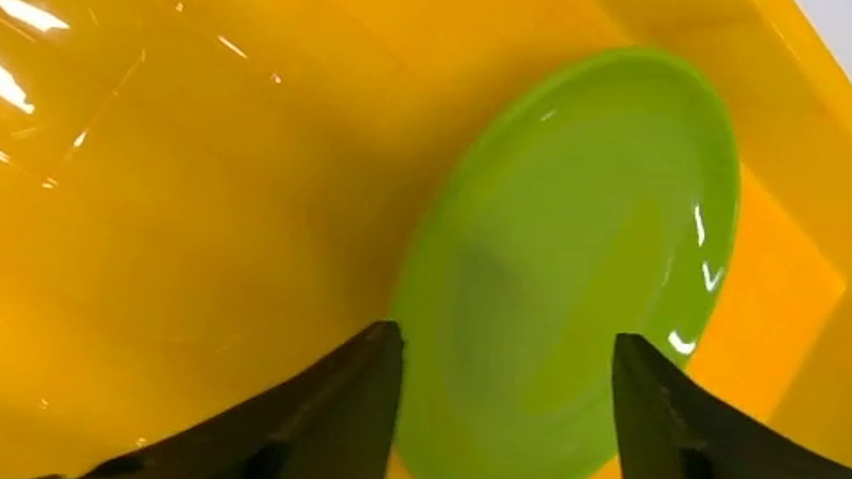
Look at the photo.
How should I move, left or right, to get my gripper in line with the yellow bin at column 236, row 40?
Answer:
The answer is left.
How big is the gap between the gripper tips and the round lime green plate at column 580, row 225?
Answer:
I estimate 8.9 centimetres.
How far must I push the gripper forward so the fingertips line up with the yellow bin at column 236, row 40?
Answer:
Around 7.6 centimetres to go.
